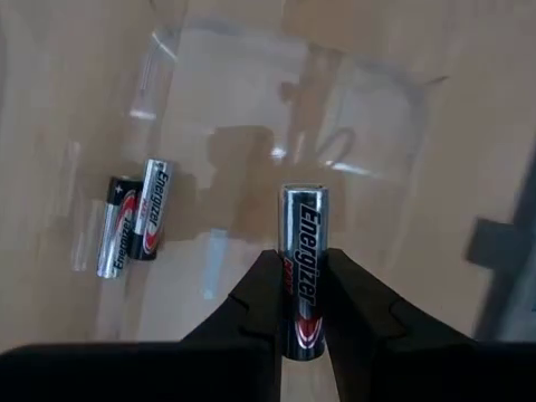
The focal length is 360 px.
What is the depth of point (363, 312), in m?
0.067
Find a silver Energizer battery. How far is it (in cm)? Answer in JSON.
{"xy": [304, 197], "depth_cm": 9.3}
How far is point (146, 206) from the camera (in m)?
0.172
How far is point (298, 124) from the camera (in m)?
0.185
